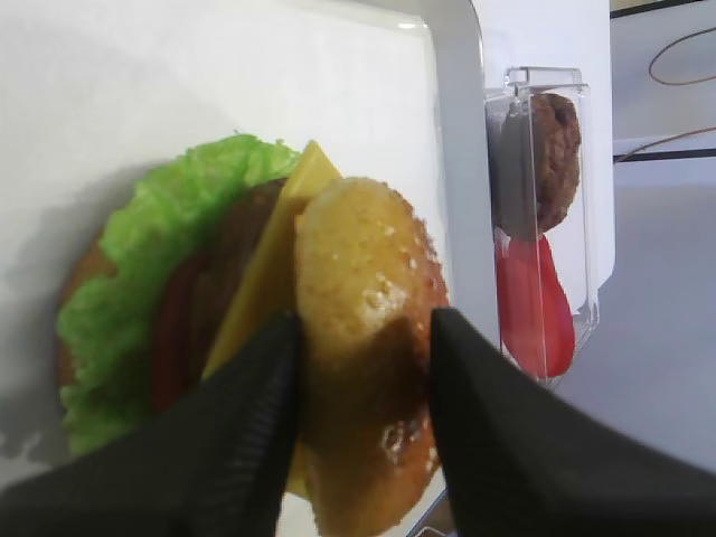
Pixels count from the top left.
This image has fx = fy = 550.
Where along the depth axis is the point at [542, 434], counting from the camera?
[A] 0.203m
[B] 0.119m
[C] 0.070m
[C]

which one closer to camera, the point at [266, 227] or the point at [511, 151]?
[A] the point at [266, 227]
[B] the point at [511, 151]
[A]

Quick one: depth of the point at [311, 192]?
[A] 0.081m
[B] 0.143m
[B]

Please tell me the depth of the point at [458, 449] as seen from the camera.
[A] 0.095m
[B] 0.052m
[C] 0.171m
[A]

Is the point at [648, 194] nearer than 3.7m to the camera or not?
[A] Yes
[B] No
[A]

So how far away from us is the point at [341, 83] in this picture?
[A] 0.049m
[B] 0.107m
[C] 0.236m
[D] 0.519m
[C]

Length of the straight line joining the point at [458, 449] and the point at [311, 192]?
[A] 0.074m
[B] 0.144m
[A]

